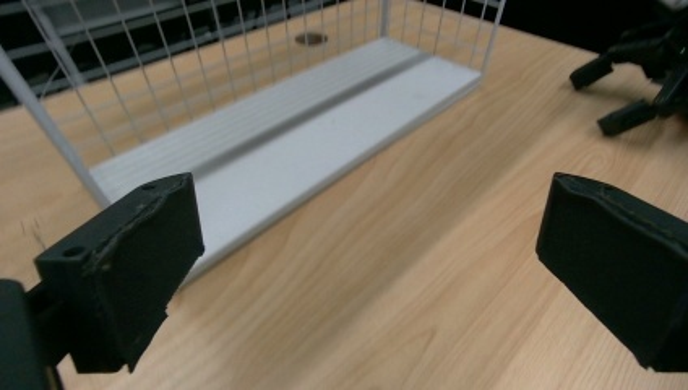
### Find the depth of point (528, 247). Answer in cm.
approximately 25.7 centimetres

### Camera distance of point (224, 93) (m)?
approximately 0.409 metres

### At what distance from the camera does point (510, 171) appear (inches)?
approximately 12.4 inches

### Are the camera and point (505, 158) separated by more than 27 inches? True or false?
false

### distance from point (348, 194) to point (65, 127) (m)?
approximately 0.309 metres

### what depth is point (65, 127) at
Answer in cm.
approximately 36.4 centimetres

